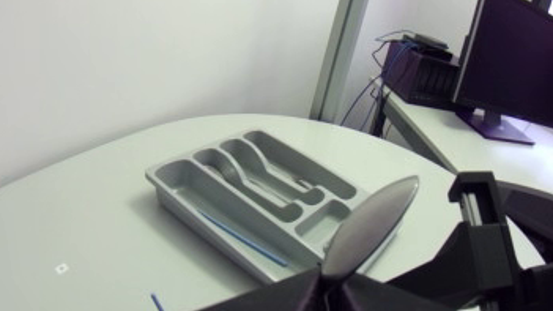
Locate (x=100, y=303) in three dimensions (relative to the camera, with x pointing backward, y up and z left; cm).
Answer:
(-39.2, -18.3, 23.4)

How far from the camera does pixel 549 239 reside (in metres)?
1.79

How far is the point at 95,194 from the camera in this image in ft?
1.87

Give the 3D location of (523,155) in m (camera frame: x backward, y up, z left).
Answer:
(-1.119, 0.014, -0.929)

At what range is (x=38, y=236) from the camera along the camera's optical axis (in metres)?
0.46

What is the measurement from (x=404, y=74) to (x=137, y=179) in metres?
1.05

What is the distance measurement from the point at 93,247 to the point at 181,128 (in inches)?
15.98

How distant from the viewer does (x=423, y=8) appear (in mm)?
1847

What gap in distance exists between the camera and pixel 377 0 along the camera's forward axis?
1.46m

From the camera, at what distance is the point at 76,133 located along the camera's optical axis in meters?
0.67

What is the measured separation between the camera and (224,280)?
0.47 metres

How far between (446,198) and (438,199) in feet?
0.09

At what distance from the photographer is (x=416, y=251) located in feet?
1.88

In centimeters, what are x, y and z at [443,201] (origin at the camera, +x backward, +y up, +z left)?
(-73.1, -10.0, -37.1)

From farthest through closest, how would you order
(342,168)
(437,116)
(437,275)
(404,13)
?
(404,13), (437,116), (342,168), (437,275)

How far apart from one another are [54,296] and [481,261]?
48.4cm

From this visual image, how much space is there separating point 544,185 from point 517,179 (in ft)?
0.41

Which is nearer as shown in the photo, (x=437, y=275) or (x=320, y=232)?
(x=437, y=275)

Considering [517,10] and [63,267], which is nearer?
[63,267]

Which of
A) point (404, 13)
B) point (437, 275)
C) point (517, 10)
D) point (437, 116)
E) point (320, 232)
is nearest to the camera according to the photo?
point (437, 275)

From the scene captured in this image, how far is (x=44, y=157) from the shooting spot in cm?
62.1

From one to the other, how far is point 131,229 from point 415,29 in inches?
76.43

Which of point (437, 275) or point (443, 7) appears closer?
point (437, 275)
